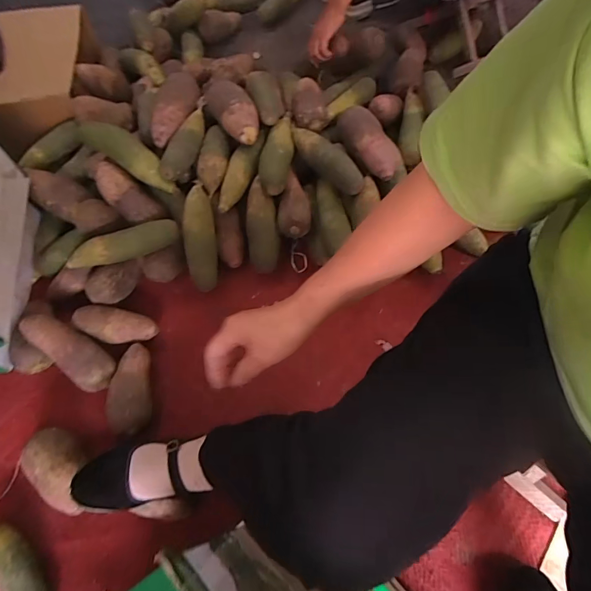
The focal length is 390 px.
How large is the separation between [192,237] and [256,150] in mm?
218

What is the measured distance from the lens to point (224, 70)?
0.91 m

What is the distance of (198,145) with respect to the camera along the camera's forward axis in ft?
2.47

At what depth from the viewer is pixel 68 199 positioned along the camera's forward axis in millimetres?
784

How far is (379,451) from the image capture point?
12.17 inches

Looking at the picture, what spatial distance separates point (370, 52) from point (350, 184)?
0.50 metres

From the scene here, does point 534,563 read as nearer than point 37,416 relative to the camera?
Yes

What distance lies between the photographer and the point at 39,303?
768mm

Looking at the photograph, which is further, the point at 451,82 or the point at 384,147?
the point at 451,82

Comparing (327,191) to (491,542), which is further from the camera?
(327,191)

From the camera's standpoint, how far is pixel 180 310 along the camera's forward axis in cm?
77.0

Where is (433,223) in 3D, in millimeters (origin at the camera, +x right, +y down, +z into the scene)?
(123, -64, 345)

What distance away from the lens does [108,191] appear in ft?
2.40

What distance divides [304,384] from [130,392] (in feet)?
0.98

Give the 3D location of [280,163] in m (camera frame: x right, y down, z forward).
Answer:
(-0.029, -0.249, 0.727)

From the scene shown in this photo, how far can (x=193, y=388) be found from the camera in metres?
0.69

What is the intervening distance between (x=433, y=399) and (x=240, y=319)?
0.648 feet

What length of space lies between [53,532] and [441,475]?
622mm

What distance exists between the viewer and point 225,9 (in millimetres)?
1150

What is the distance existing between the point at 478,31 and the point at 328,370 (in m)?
1.03

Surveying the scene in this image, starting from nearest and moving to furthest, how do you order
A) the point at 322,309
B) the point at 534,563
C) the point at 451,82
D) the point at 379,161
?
the point at 322,309 → the point at 534,563 → the point at 379,161 → the point at 451,82

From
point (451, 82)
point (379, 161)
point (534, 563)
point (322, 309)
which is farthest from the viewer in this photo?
point (451, 82)

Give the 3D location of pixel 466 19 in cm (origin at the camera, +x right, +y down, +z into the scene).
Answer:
(43.0, -69.4, 97.3)
